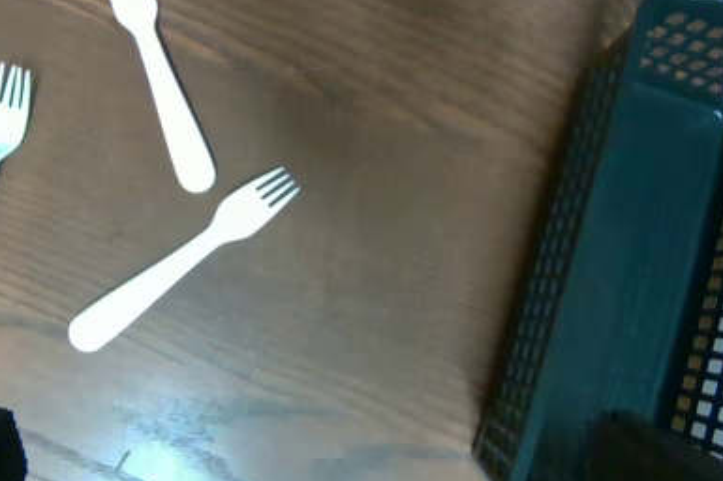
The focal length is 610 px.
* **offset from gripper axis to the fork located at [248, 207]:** 29 mm left, 79 mm down
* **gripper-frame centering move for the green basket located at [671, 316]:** 234 mm right, 146 mm down
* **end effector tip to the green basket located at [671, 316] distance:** 369 mm
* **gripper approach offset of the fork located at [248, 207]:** 263 mm
